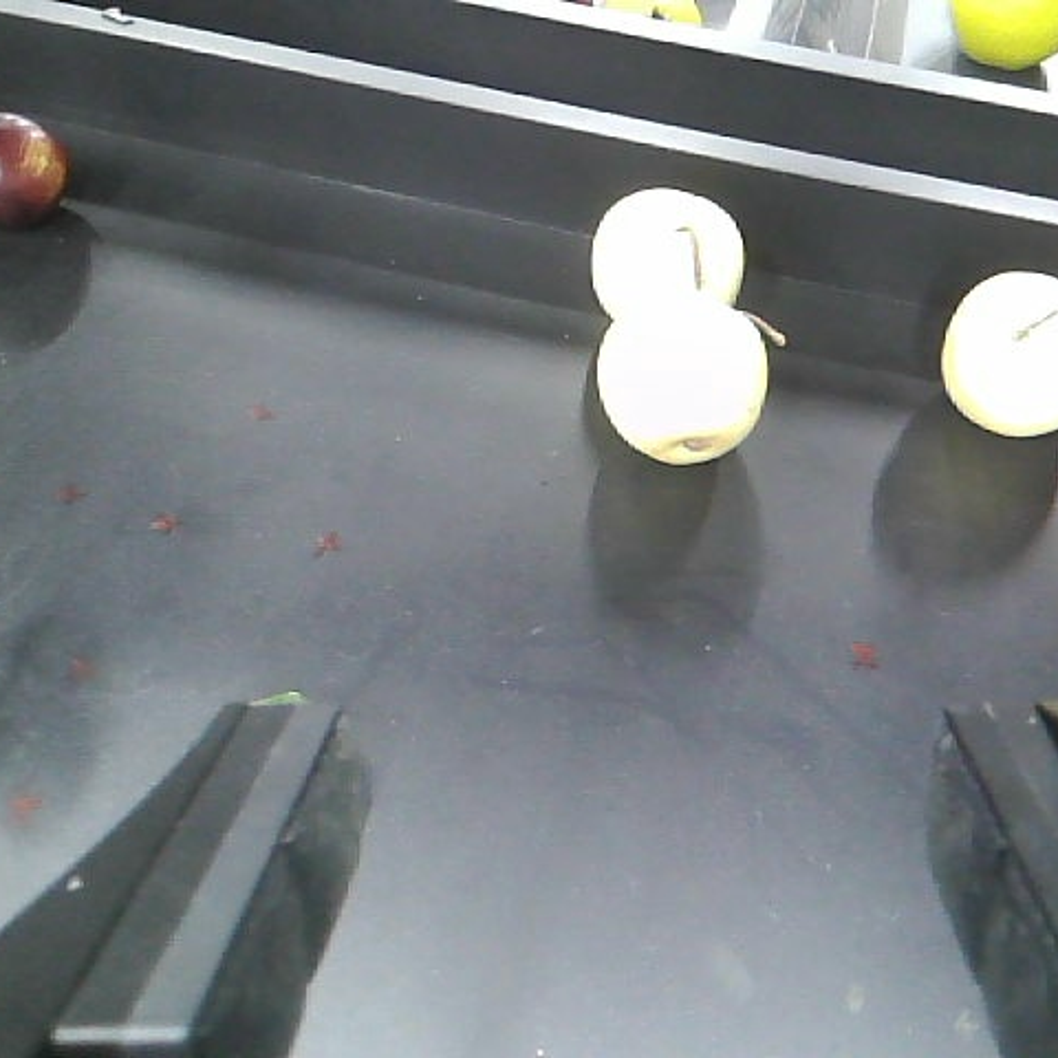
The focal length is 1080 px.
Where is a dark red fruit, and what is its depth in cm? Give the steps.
Pixel: (3, 170)
Edge pixels: (2, 113), (2, 225)
Size in pixels = 225 - 113 = 112 px
Actual size: about 6.1 cm
Distance = focal length * actual size / size in pixels = 1080 * 6.1 / 112 = 58.8 cm
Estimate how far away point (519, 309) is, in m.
0.619
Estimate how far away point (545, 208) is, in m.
0.665
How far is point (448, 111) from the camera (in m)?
0.634
